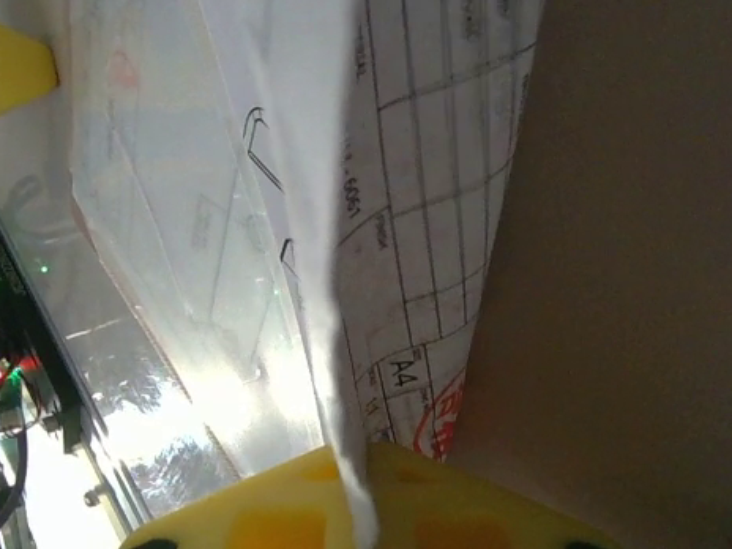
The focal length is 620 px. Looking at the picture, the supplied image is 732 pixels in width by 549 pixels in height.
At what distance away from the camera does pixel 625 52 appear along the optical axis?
0.068m

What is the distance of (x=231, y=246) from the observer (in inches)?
5.83

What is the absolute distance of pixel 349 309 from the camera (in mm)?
78

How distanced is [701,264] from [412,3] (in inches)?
1.70

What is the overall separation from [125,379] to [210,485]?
0.071 metres

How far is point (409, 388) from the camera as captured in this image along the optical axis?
0.290 feet

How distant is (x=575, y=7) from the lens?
0.071 metres

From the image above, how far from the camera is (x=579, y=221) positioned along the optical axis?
0.079m

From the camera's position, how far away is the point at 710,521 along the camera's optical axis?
0.078m

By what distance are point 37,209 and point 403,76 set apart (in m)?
0.273

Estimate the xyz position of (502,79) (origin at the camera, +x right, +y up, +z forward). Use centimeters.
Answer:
(1.7, 2.4, 7.6)

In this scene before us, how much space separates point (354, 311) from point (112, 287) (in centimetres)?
18.2

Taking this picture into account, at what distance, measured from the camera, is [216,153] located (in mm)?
140

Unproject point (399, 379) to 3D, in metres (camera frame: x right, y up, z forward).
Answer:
(0.005, -0.014, 0.086)

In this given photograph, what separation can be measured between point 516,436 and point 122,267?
164 millimetres

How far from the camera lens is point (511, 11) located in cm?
7.2

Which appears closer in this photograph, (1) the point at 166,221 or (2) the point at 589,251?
(2) the point at 589,251

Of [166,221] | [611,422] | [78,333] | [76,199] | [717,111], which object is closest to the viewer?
[717,111]

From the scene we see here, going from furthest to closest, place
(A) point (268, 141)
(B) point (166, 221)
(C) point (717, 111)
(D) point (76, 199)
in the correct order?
(D) point (76, 199)
(B) point (166, 221)
(A) point (268, 141)
(C) point (717, 111)

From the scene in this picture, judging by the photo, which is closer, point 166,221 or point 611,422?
point 611,422

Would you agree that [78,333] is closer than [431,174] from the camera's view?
No

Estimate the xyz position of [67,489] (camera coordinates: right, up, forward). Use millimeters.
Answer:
(-226, -163, 470)

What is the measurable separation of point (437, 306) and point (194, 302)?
0.354ft
